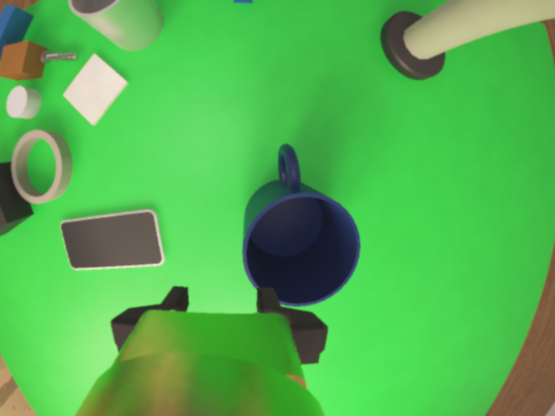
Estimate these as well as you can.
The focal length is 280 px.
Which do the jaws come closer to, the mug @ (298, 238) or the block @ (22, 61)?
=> The mug.
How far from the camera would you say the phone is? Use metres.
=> 0.32 m.
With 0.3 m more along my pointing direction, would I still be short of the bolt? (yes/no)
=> No.
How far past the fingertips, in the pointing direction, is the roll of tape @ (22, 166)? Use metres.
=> 0.15 m.
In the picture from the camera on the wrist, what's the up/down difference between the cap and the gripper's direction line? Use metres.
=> Up by 0.17 m.
